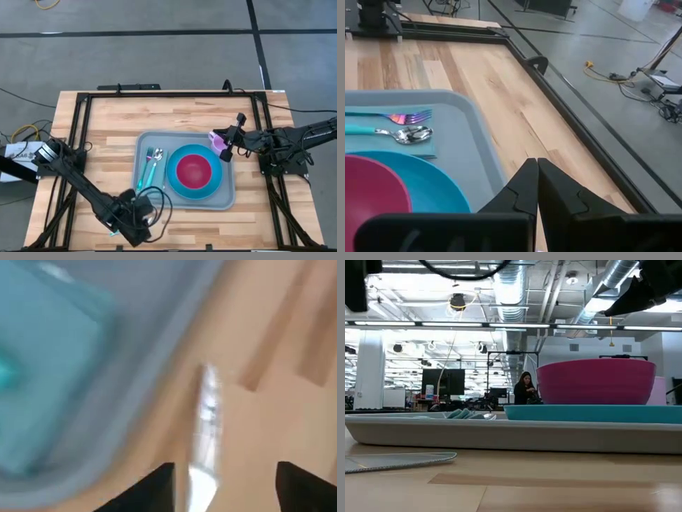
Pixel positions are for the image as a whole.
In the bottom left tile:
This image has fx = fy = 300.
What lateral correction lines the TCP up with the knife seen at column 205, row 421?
Just about 0.008 m to the left.

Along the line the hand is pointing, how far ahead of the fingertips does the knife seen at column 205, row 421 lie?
0.095 m or so.

